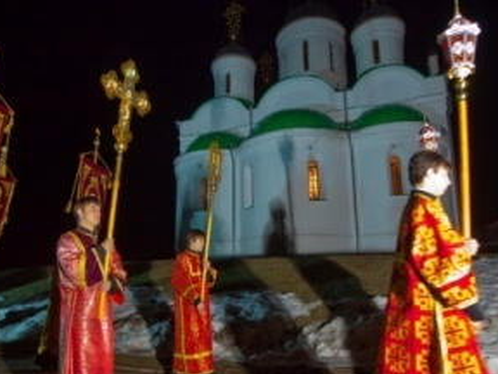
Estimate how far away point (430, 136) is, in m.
5.16
